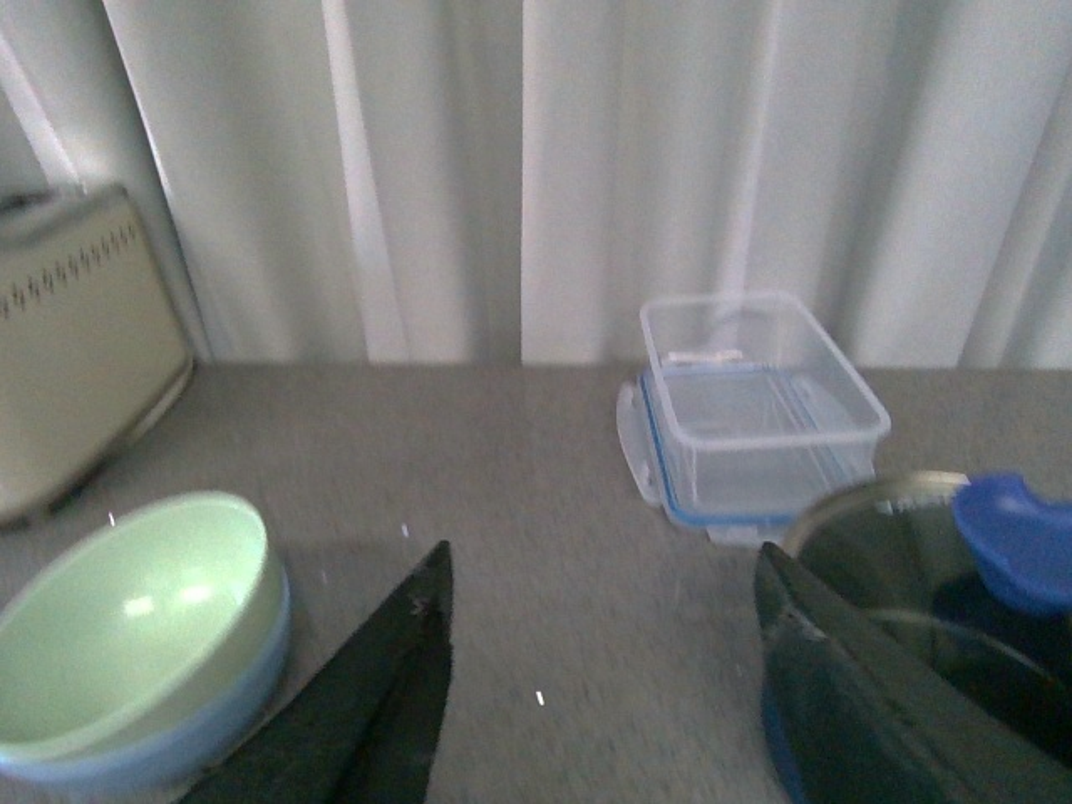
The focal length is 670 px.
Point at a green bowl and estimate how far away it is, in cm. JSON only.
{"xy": [154, 612], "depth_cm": 36.8}
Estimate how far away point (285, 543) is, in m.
0.449
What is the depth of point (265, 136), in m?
0.548
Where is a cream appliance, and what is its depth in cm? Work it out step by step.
Location: (94, 350)
Edges: (96, 191), (96, 464)
Apparent size = 464 - 191 = 273 px
Real size ≈ 21.9 cm
Depth = focal length × real size / apparent size = 670 × 21.9 / 273 = 53.7 cm
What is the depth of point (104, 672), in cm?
34.1
